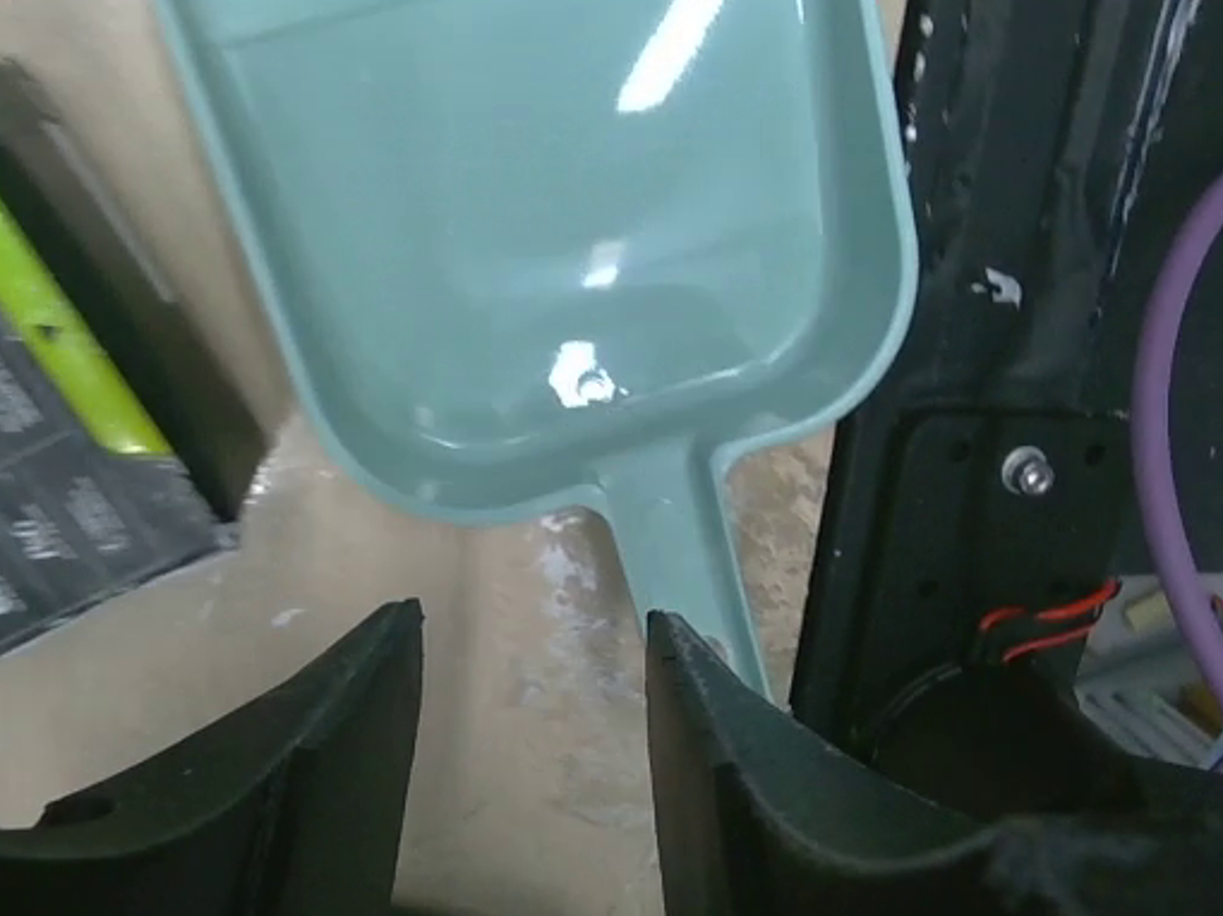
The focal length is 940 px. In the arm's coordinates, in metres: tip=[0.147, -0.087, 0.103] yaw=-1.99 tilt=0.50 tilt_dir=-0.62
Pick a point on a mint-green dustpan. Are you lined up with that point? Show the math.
Mint-green dustpan: pixel (555, 147)
Where the gripper would land: (510, 474)
Error right in the image: about 0.012 m
Error up in the image: about 0.071 m
Image right, in the arm's axes = (cos(yaw), sin(yaw)) = (cos(-1.99), sin(-1.99)) = (-0.407, -0.913)
Image up, in the arm's axes = (-sin(yaw), cos(yaw)) = (0.913, -0.407)
Move = error right * image right + error up * image up = 0.012 * (-0.407, -0.913) + 0.071 * (0.913, -0.407) = (0.060, -0.040) m
Target = tip + move = (0.147, -0.087) + (0.060, -0.040) = (0.207, -0.127) m
Distance to move = sqrt(0.060^2 + (-0.040)^2) = 0.072 m
Lined up (within 0.02 m)? 0.072 >= 0.02, so no
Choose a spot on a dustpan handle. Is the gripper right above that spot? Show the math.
Dustpan handle: pixel (667, 511)
Where the gripper would land: (510, 474)
Error right in the image: about 0.036 m
Error up in the image: about -0.009 m
Image right, in the arm's axes = (cos(yaw), sin(yaw)) = (cos(-1.99), sin(-1.99)) = (-0.407, -0.913)
Image up, in the arm's axes = (-sin(yaw), cos(yaw)) = (0.913, -0.407)
Move = error right * image right + error up * image up = 0.036 * (-0.407, -0.913) + (-0.009) * (0.913, -0.407) = (-0.023, -0.029) m
Target = tip + move = (0.147, -0.087) + (-0.023, -0.029) = (0.124, -0.116) m
Distance to move = sqrt((-0.023)^2 + (-0.029)^2) = 0.037 m
Lined up (within 0.02 m)? 0.037 >= 0.02, so no
